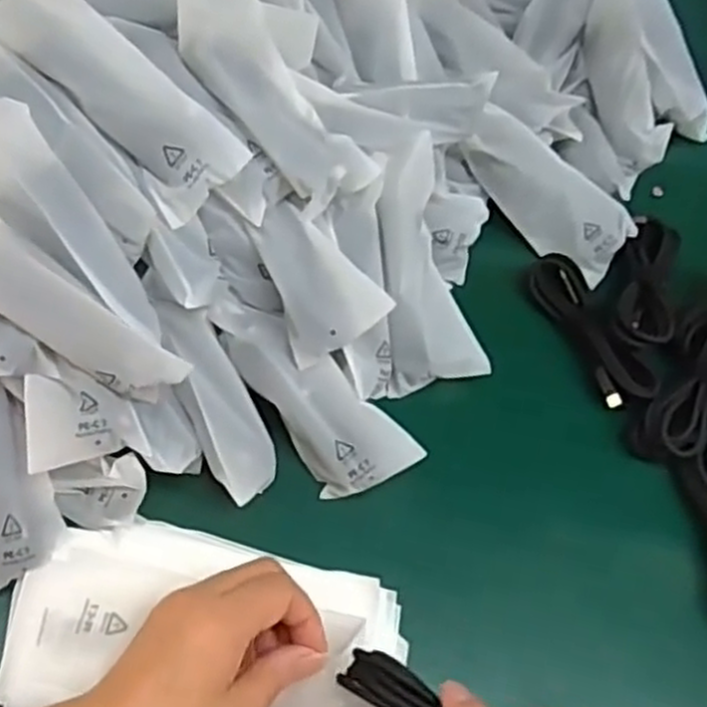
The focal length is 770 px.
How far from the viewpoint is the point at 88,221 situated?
1.305ft

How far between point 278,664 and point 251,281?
21.3 centimetres

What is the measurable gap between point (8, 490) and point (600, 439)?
34.7cm

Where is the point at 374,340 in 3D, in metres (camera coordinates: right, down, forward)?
(0.011, -0.007, 0.463)

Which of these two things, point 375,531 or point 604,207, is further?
point 604,207

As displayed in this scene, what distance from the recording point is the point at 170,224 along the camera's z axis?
1.409 feet

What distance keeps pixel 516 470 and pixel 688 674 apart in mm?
138

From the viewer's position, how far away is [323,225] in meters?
0.45

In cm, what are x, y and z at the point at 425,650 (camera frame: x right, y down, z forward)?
(3.8, 16.0, 41.6)

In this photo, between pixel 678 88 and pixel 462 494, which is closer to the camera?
pixel 462 494

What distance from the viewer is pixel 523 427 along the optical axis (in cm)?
49.1

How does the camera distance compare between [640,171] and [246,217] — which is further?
[640,171]

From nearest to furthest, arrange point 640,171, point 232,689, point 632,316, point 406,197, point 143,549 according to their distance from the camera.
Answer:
point 232,689
point 143,549
point 406,197
point 632,316
point 640,171

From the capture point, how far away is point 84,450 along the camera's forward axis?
380 mm

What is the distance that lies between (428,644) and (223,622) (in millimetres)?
141

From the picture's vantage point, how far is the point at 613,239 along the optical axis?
551mm

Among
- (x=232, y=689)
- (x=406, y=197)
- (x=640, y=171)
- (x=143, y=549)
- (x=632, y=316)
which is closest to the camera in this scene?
(x=232, y=689)

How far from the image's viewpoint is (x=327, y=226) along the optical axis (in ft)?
1.49

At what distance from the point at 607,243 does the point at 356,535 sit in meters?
0.27

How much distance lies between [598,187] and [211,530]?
0.36 metres

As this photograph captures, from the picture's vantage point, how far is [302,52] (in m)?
0.46

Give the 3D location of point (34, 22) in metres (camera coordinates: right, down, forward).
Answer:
(-0.175, -0.181, 0.413)

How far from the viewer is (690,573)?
0.46m
